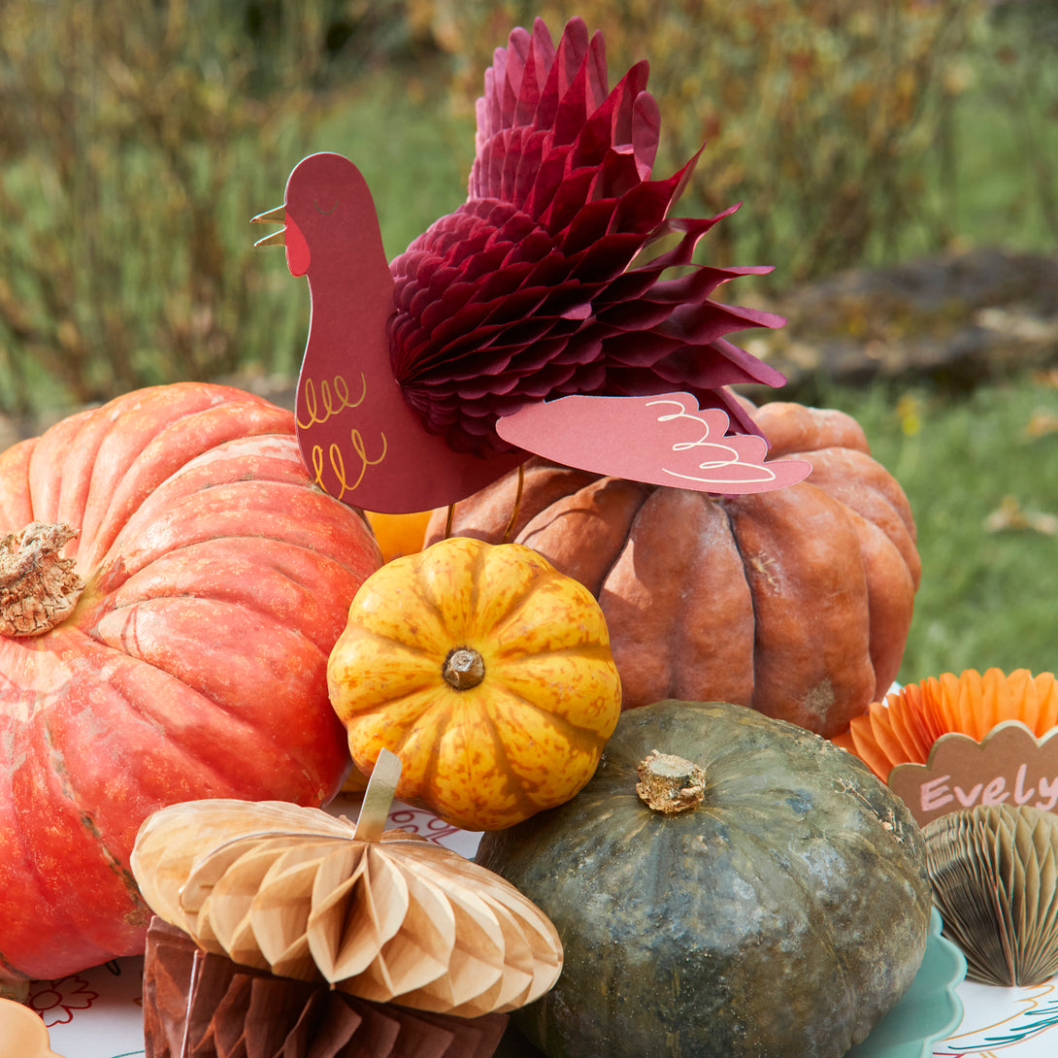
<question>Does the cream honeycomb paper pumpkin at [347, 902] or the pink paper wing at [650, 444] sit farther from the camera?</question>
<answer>The more distant is the pink paper wing.</answer>
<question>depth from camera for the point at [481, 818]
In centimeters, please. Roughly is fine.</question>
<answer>Somewhere near 60 centimeters.</answer>
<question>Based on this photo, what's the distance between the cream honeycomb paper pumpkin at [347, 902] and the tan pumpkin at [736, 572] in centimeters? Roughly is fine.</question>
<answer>Around 22 centimeters, point to point.</answer>
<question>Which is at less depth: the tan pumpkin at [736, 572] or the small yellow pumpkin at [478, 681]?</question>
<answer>The closer one is the small yellow pumpkin.</answer>
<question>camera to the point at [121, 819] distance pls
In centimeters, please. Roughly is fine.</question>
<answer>Looks like 61 centimeters.</answer>
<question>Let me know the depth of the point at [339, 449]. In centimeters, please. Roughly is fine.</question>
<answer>That's 66 centimeters.</answer>
